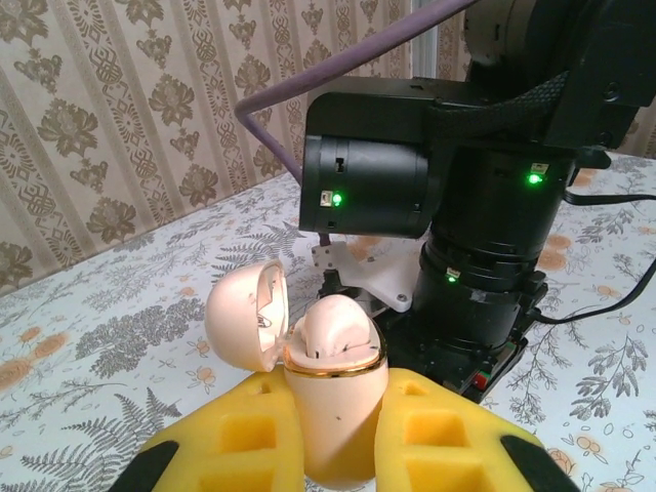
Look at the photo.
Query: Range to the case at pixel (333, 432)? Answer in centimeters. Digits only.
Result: 7.5
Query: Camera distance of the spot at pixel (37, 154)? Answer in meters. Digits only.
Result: 0.499
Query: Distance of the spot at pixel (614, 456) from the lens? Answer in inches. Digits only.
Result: 10.3
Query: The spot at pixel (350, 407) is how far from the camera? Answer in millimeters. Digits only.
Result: 74
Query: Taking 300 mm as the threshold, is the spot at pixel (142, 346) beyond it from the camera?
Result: Yes.
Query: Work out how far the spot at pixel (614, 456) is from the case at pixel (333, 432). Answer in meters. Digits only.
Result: 0.285
